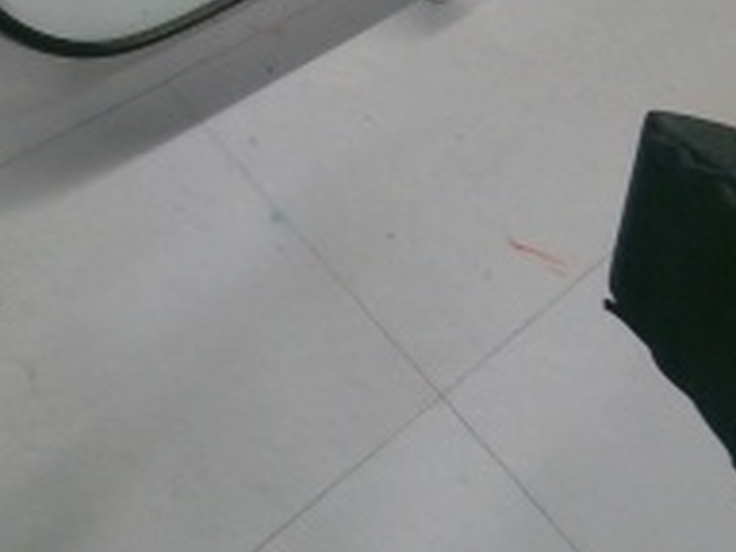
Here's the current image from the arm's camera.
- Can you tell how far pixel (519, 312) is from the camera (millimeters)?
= 183
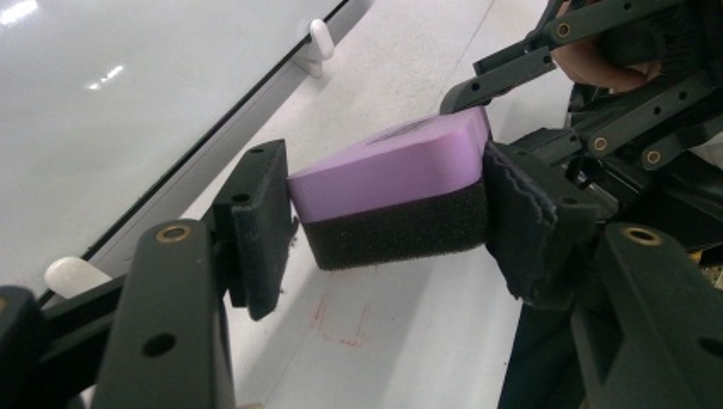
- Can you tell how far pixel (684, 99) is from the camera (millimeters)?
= 139
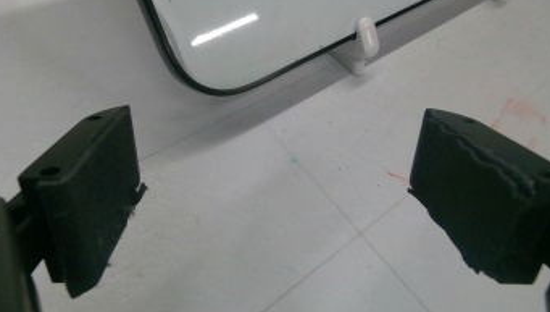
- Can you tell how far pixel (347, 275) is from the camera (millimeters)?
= 161
